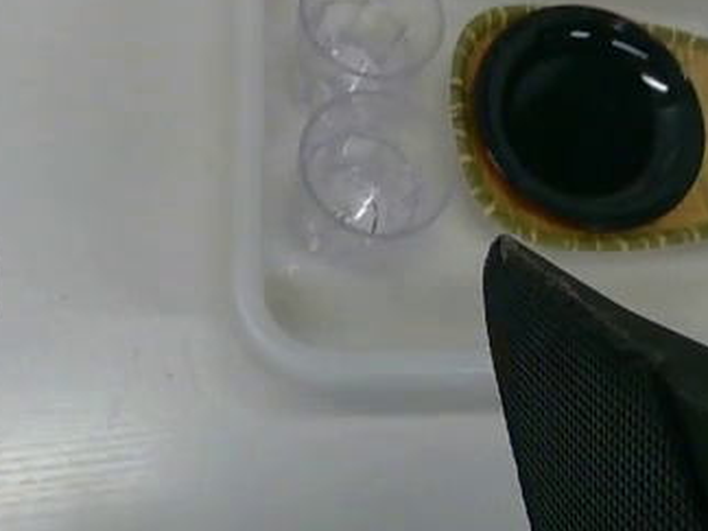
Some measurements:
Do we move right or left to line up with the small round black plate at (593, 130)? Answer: right
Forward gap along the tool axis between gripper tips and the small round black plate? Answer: 10.8 inches
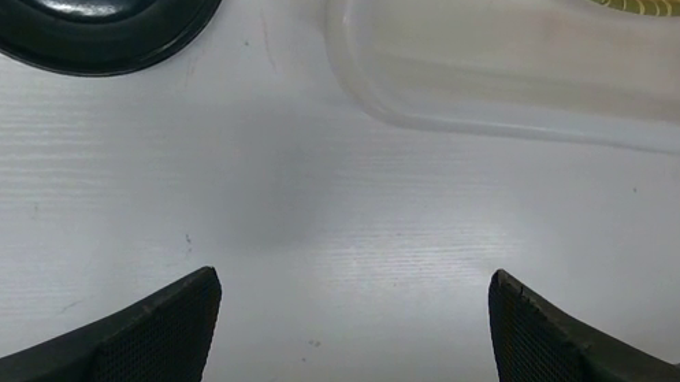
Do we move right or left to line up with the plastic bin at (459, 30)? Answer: right
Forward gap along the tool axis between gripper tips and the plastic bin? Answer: 9.8 inches
